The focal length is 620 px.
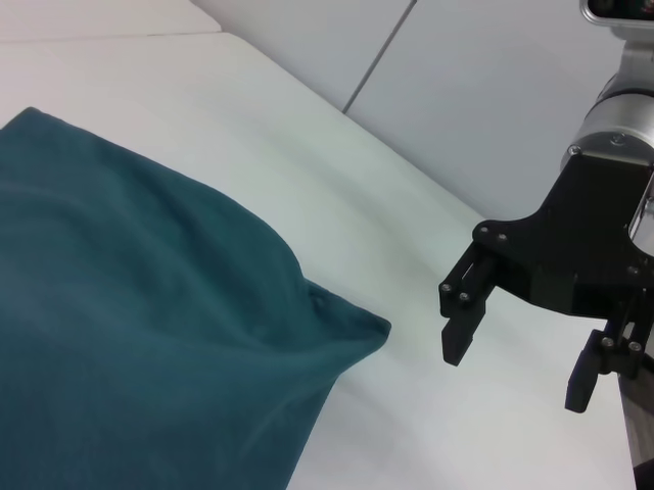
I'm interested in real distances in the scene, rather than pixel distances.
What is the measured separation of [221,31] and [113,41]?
0.222m

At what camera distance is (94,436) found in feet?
0.847

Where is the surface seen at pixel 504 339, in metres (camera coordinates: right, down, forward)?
(0.158, 0.078, 0.535)

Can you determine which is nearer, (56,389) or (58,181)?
(56,389)

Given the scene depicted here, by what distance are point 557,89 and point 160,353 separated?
1.894 ft

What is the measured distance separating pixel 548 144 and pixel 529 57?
0.333 feet

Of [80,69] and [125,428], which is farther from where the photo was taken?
[80,69]

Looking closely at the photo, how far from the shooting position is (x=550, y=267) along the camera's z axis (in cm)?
29.6

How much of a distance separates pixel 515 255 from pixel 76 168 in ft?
0.867

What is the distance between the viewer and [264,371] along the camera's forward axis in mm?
337

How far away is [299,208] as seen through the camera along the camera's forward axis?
0.519 meters

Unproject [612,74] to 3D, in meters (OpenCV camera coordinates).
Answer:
(0.321, -0.193, 0.690)

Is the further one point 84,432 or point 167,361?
point 167,361

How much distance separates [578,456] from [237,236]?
29.1cm

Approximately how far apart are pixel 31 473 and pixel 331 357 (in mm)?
185

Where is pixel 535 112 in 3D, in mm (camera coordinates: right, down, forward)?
(249, -158, 724)

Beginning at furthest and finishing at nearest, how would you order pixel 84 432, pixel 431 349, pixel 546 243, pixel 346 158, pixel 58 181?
pixel 346 158 → pixel 431 349 → pixel 58 181 → pixel 546 243 → pixel 84 432

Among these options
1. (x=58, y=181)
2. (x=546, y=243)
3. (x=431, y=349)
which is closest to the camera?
(x=546, y=243)

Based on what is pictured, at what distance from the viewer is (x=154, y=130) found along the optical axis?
48.7 centimetres

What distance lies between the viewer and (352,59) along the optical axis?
776 millimetres

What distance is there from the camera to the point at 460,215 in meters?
0.725

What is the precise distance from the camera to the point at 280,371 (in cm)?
34.4

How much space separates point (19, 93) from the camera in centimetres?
42.5
